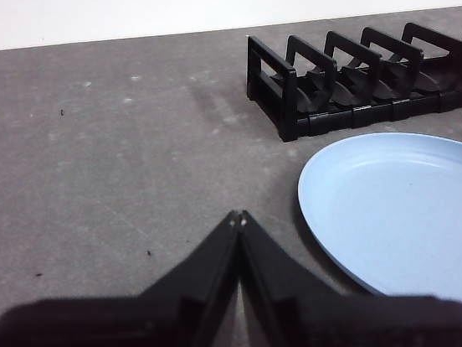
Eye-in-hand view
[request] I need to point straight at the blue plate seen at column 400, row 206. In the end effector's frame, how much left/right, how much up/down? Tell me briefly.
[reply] Move the gripper 13 centimetres right and 8 centimetres down.
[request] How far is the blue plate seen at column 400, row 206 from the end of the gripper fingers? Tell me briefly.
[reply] Something like 22 centimetres.
